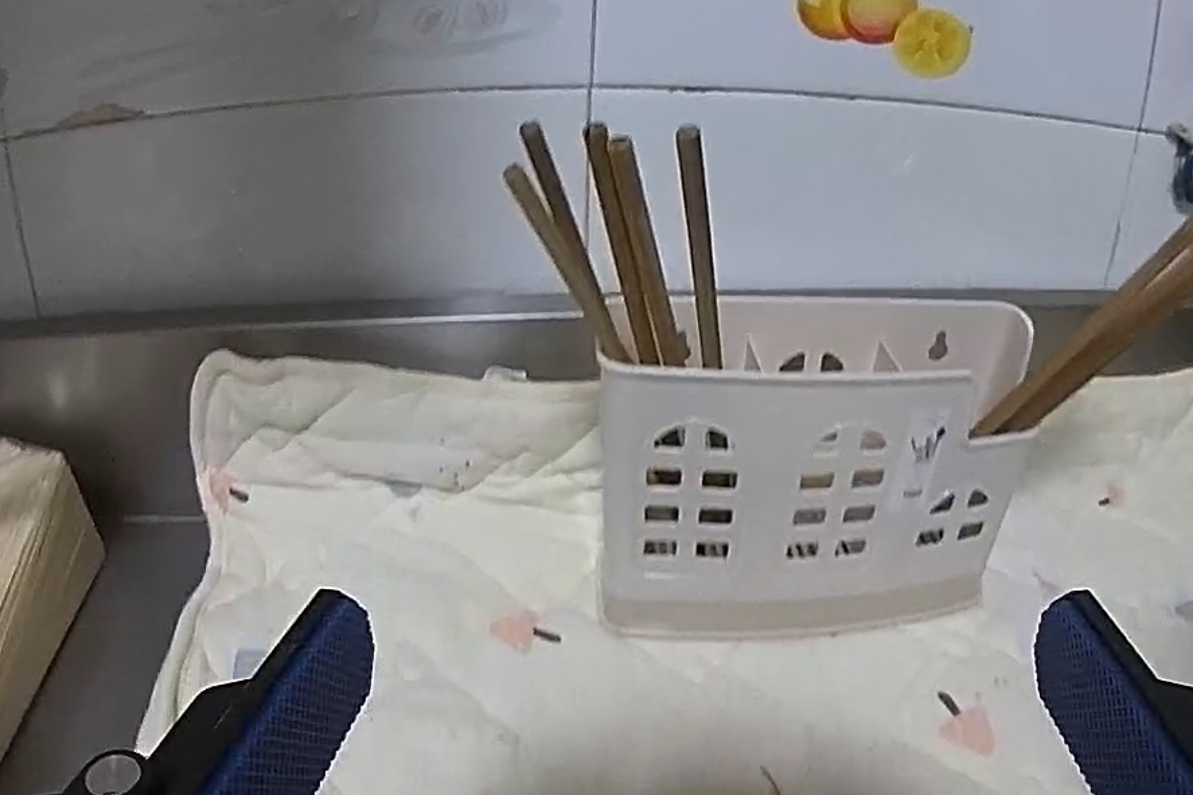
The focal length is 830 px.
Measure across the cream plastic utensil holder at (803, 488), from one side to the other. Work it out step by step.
True size ≈ 15.5 cm
Opposite edges: (817, 299), (817, 632)
Size in the image = 632 - 299 = 333 px
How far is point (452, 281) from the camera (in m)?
0.41
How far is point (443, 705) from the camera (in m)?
0.32
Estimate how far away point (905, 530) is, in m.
0.36
